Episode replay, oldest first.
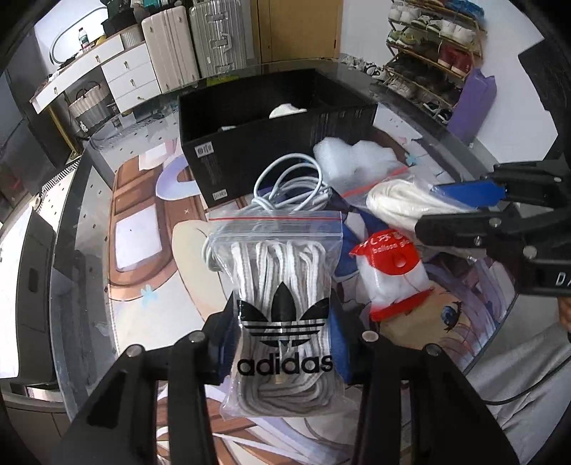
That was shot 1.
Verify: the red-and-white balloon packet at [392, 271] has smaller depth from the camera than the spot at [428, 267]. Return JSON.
{"value": true}
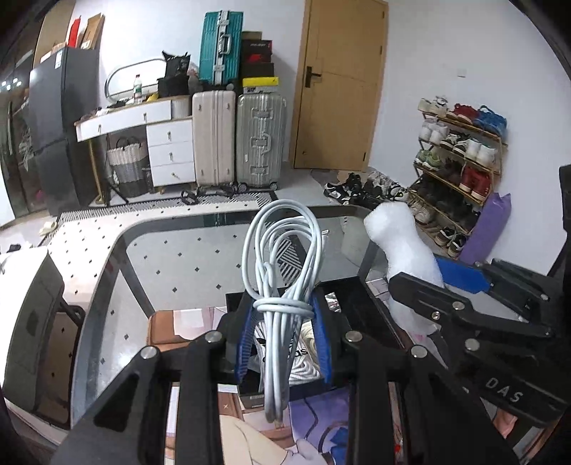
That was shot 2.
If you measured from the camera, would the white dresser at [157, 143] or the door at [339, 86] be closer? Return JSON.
{"value": "white dresser"}
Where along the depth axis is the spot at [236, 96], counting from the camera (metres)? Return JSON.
{"value_m": 1.275}
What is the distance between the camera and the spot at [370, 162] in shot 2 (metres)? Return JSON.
{"value_m": 2.293}
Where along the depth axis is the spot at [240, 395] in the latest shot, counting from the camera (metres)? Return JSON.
{"value_m": 0.142}
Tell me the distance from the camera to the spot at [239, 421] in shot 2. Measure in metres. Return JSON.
{"value_m": 0.172}
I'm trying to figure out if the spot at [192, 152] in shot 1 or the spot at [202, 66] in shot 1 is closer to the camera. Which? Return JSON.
{"value": "spot at [192, 152] in shot 1"}
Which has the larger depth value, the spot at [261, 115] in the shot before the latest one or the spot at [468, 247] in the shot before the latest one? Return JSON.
{"value": "spot at [261, 115] in the shot before the latest one"}
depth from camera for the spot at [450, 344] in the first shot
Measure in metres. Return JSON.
{"value_m": 0.126}
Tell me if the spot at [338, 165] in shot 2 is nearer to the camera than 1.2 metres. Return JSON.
{"value": false}
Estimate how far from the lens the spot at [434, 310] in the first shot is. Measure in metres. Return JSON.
{"value_m": 0.143}
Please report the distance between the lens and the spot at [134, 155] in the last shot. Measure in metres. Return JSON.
{"value_m": 1.276}
